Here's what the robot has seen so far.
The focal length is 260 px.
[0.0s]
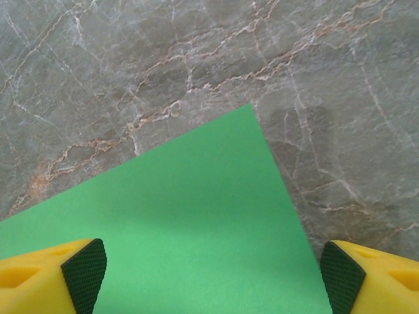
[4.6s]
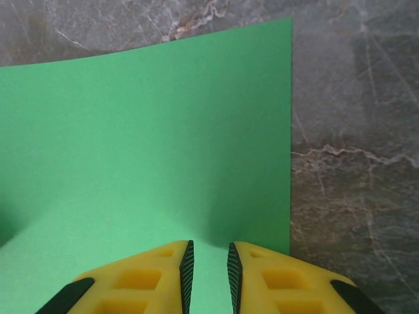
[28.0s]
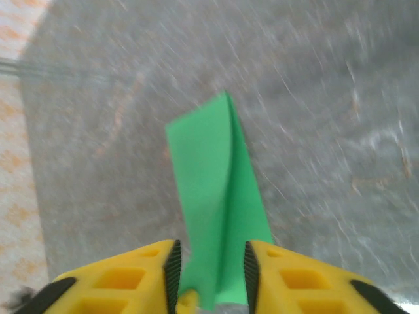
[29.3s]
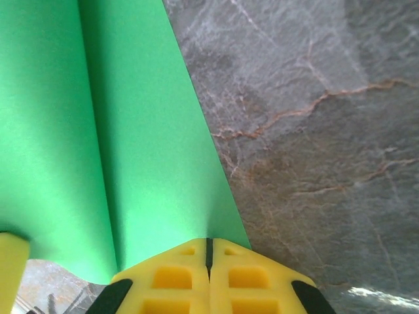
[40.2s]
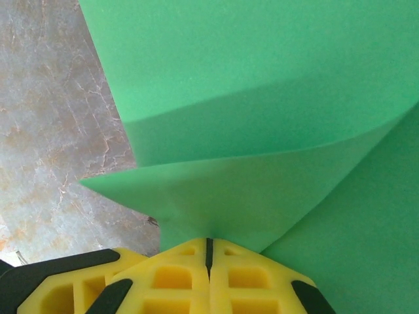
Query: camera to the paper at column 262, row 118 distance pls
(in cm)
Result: 6.5 centimetres
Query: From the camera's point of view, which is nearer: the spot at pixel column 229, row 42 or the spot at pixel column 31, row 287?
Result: The spot at pixel column 229, row 42
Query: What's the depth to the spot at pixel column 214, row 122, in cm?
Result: 7.5 centimetres
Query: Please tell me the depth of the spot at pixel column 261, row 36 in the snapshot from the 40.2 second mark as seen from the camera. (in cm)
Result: 5.8 centimetres
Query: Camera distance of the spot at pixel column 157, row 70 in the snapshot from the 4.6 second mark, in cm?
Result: 8.8 centimetres
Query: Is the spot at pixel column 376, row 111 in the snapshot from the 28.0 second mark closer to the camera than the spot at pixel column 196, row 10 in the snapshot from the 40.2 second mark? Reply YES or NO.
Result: NO
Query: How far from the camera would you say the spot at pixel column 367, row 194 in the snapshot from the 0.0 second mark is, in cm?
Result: 8.9 centimetres
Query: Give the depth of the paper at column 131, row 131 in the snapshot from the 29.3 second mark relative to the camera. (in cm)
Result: 8.8 centimetres
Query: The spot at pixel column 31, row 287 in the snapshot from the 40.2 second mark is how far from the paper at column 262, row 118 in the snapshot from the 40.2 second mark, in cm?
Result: 9.4 centimetres
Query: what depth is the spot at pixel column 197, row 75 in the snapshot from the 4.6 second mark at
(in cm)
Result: 8.0 centimetres
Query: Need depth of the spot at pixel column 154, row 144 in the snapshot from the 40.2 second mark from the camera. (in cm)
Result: 9.4 centimetres
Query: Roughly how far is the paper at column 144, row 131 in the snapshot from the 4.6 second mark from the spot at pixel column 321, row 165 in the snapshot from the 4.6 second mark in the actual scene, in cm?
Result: 6.4 centimetres
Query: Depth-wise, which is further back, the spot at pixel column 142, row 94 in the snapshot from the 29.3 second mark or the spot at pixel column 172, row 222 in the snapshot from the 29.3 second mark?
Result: The spot at pixel column 172, row 222 in the snapshot from the 29.3 second mark
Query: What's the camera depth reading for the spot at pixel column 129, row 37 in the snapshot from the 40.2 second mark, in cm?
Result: 8.4 centimetres
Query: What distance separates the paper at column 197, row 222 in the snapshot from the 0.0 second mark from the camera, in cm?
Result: 10.7 centimetres
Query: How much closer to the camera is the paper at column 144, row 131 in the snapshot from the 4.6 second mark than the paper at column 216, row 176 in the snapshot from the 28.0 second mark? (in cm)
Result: 14.6 centimetres
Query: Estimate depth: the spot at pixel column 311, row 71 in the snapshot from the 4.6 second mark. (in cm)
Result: 6.2 centimetres
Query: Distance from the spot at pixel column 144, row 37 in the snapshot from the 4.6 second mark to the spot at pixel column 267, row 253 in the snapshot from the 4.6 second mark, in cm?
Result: 8.2 centimetres
